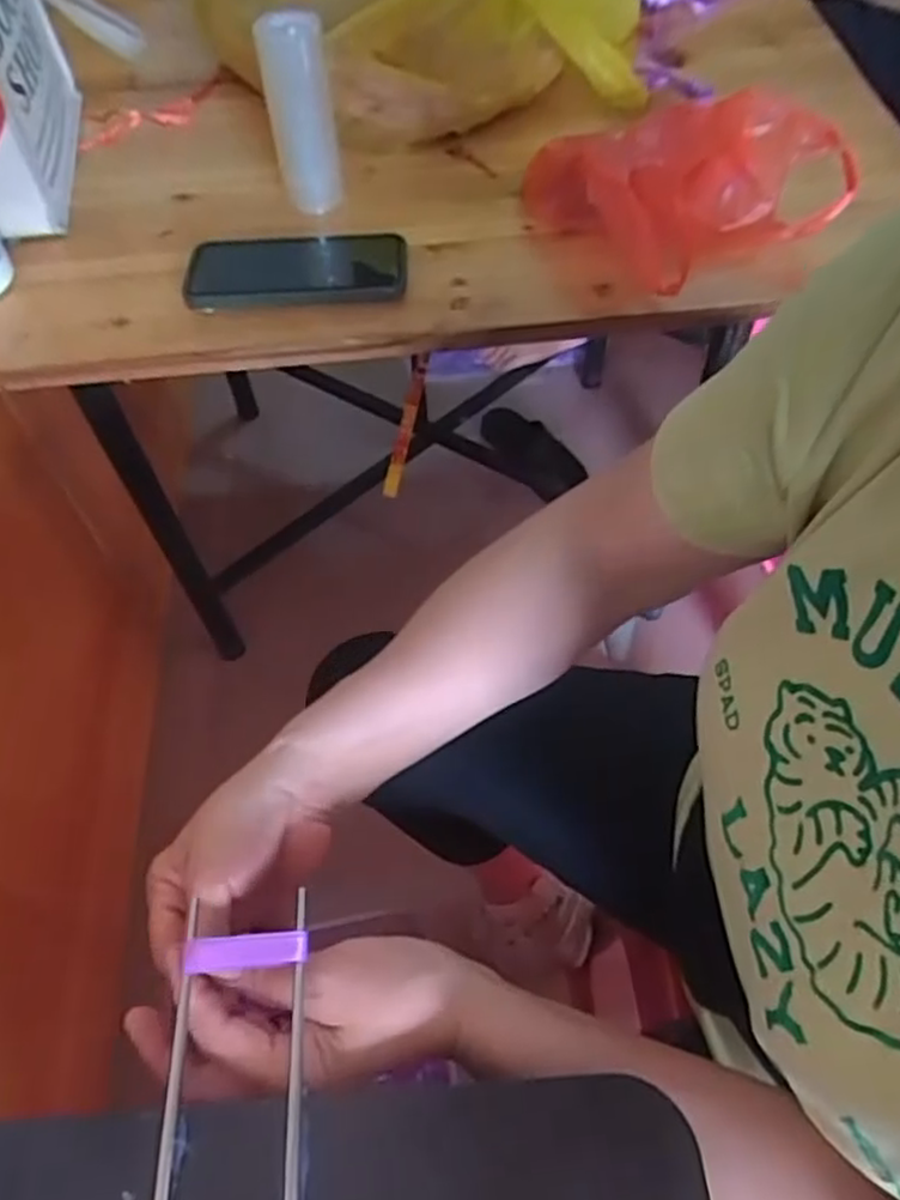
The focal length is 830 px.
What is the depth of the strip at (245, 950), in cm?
34.8
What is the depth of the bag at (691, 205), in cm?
61.9
